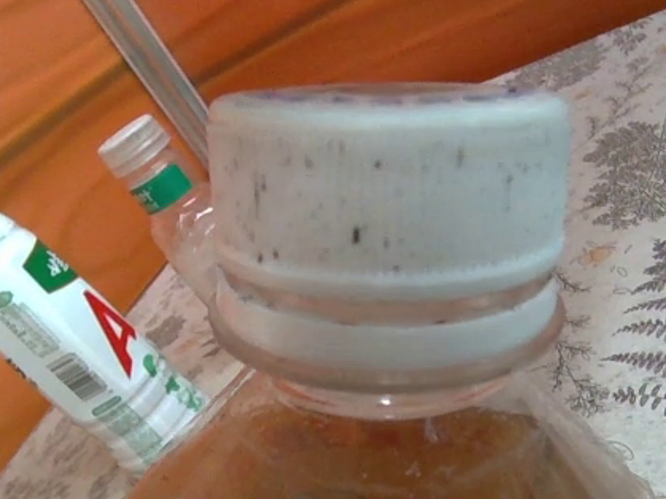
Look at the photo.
hey, in this photo is the white bottle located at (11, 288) on the left or right side of the white cap located at (142, 137)? Format: JSON
=> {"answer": "left"}
Is the white cap located at (142, 137) under 0.4 inches across? Format: JSON
=> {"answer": false}
Does the white bottle need to move down or up in the image so that it reaches the white cap located at (142, 137)? Format: JSON
=> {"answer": "up"}
